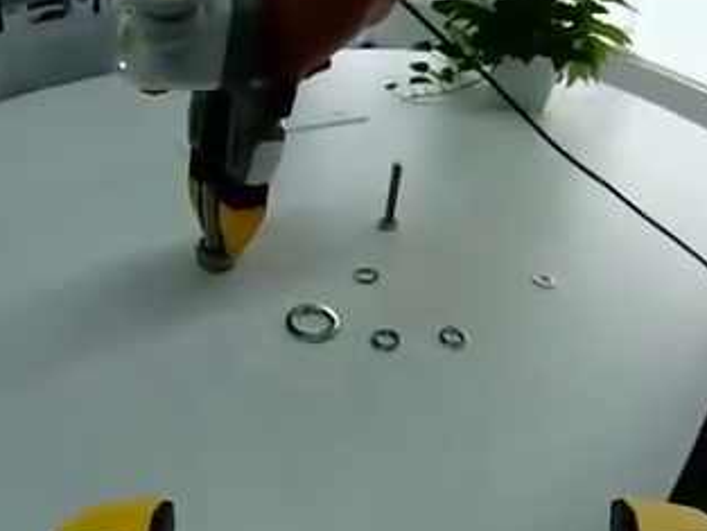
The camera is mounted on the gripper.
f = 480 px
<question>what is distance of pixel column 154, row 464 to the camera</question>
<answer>~20.4 cm</answer>
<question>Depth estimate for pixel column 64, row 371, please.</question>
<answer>~24.2 cm</answer>
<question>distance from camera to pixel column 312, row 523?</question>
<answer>~19.0 cm</answer>
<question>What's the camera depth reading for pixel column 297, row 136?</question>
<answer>~60.8 cm</answer>
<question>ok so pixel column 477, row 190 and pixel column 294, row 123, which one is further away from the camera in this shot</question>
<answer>Pixel column 294, row 123</answer>
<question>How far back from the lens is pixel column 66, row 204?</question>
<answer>~40.9 cm</answer>
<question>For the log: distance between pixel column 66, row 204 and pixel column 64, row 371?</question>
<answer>~23.6 cm</answer>
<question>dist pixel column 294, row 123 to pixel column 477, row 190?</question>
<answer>~28.6 cm</answer>
